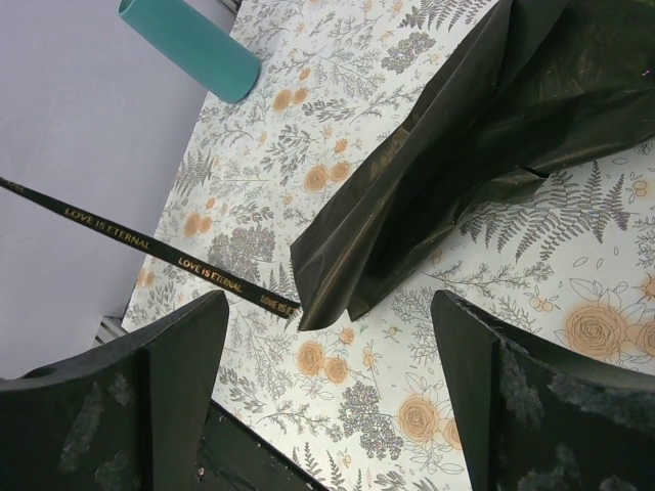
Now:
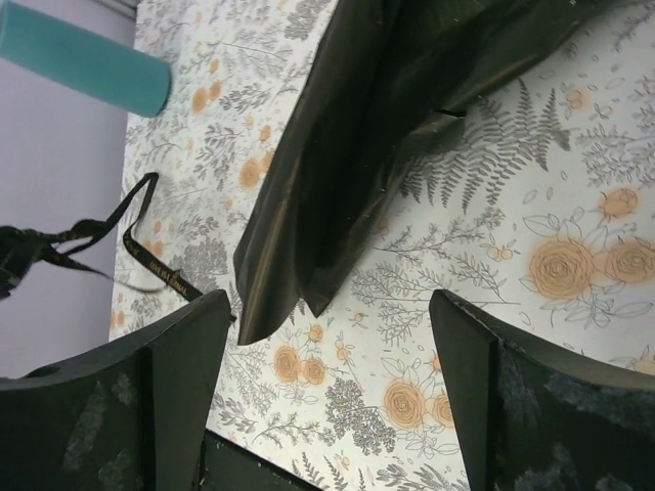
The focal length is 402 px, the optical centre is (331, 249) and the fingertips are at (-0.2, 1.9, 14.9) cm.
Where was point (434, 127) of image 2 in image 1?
[516, 180]
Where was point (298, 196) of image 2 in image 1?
[383, 210]
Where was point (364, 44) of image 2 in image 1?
[475, 97]
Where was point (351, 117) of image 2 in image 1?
[443, 153]
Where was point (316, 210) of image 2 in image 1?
[390, 225]
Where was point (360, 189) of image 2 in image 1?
[430, 217]
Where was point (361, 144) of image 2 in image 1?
[440, 178]
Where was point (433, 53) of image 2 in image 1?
[526, 117]
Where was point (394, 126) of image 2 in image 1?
[476, 170]
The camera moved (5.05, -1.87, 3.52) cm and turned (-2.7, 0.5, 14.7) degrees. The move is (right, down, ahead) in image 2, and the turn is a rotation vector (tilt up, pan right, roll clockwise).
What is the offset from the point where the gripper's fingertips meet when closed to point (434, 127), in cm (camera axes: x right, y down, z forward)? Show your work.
Match in image 1: (516, 180)
Lens distortion: small
Without the rotation = (516, 180) rotated by (2.7, -0.5, -14.7) degrees = (488, 116)
Disparity in x = 488 − 434 = 54 px
Pixels from centre = 488 − 331 = 157 px
Depth = (focal length × move right − pixels from centre × move ahead) / disparity = (402 × 5.05 − 157 × 3.52) / 54 = (2030.1 − 552.64) / 54 = 1477.46 / 54 = 27.4 cm
Right of the camera = (x − centre x) × depth / focal length = (434 − 331) × 27.4 / 402 = 7.0 cm
Down from the camera = (y − centre y) × depth / focal length = (127 − 249) × 27.4 / 402 = -8.3 cm
From the fingertips = (right, down, depth) − fingertips = (7.0, -8.3, 27.4) − (-0.2, 1.9, 14.9) = (7.2, -10.2, 12.5) cm
Between the fingers? no
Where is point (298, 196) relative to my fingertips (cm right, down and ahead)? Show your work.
Match in image 1: (383, 210)
Lens distortion: small
Without the rotation = (383, 210) rotated by (2.7, -0.5, -14.7) degrees = (366, 179)
Disparity in x = 366 − 298 = 68 px
Pixels from centre = 366 − 331 = 35 px
Depth = (focal length × move right − pixels from centre × move ahead) / disparity = (402 × 5.05 − 35 × 3.52) / 68 = (2030.1 − 123.2) / 68 = 1906.9 / 68 = 28.0 cm
Right of the camera = (x − centre x) × depth / focal length = (298 − 331) × 28.0 / 402 = -2.3 cm
Down from the camera = (y − centre y) × depth / focal length = (196 − 249) × 28.0 / 402 = -3.7 cm
From the fingertips = (right, down, depth) − fingertips = (-2.3, -3.7, 28.0) − (-0.2, 1.9, 14.9) = (-2.1, -5.6, 13.1) cm
Between the fingers? no
